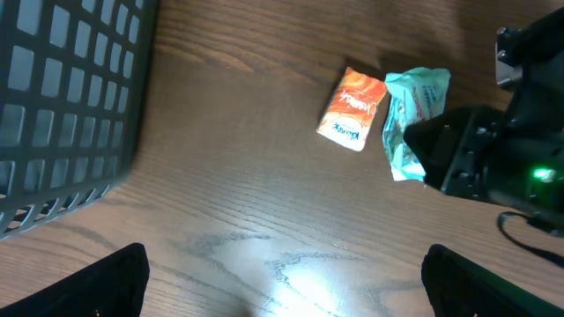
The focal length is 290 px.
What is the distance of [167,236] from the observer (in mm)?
344

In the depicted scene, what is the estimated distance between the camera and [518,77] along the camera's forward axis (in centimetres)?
18.6

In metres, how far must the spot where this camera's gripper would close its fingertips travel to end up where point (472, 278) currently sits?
0.054

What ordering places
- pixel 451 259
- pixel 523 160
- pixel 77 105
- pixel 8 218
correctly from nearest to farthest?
pixel 451 259 → pixel 523 160 → pixel 8 218 → pixel 77 105

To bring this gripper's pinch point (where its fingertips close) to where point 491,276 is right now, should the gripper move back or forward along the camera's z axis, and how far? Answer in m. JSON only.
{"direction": "back", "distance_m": 0.026}

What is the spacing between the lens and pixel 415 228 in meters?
0.315

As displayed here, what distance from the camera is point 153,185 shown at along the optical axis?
0.344 m

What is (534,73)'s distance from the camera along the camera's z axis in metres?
0.174

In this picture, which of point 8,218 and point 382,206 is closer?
point 8,218

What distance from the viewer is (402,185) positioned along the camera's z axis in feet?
1.034

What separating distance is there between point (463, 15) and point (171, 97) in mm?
340

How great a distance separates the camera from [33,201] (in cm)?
20.2

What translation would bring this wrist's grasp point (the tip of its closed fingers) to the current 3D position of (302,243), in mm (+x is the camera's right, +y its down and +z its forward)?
(22, 63, 233)

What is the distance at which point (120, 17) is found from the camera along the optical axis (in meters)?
0.259

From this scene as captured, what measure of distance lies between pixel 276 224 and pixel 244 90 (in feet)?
0.524

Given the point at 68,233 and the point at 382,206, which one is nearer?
the point at 382,206

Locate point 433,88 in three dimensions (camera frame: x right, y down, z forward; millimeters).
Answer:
(146, -69, 279)

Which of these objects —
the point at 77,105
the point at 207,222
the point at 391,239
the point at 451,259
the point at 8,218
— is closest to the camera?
the point at 451,259

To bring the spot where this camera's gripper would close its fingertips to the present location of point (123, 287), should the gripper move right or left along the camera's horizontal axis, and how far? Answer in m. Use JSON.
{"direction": "left", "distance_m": 0.046}

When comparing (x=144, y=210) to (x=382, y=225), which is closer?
(x=382, y=225)

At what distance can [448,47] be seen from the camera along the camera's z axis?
0.308m

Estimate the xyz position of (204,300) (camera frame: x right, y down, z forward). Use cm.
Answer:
(-9.5, 17.0, 34.1)

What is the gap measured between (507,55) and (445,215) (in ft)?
0.589

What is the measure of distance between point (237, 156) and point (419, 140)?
7.59 inches

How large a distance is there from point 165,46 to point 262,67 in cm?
12.1

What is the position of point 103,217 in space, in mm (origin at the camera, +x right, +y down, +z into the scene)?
(-224, 72, 351)

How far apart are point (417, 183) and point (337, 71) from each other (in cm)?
15.2
